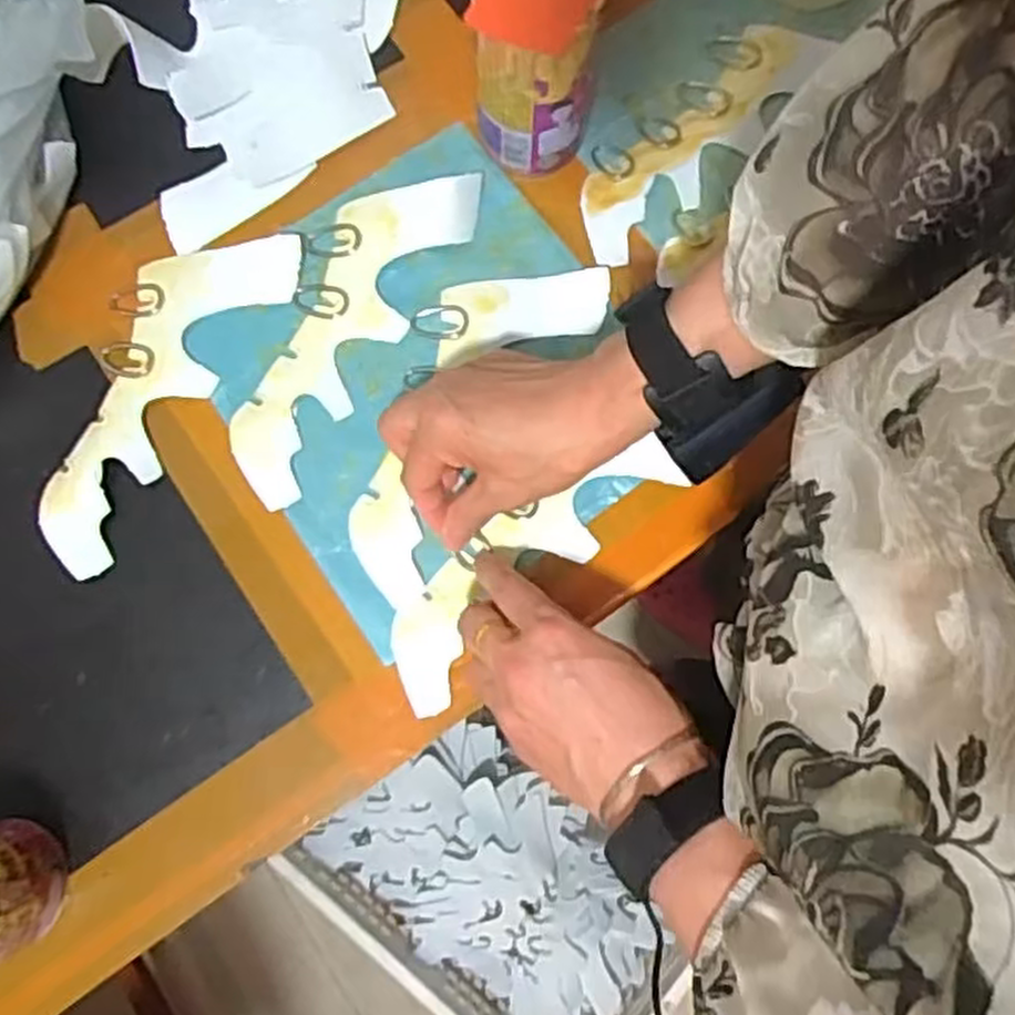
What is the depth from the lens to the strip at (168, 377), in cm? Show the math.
Edges: (293, 234), (67, 573)
True size across the line of sight ≈ 23.0 cm
Size in pixels = √((293 - 67)² + (573 - 234)²) = 407 px
Focal length ≈ 880 px
Depth = focal length · true size / size in pixels = 880 · 23.0 / 407 = 49.7 cm
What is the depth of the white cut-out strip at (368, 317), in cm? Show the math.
Edges: (473, 172), (259, 498)
True size across the line of sight ≈ 22.0 cm
Size in pixels = √((473 - 259)² + (498 - 172)²) = 390 px
Depth = focal length · true size / size in pixels = 880 · 22.0 / 390 = 49.6 cm
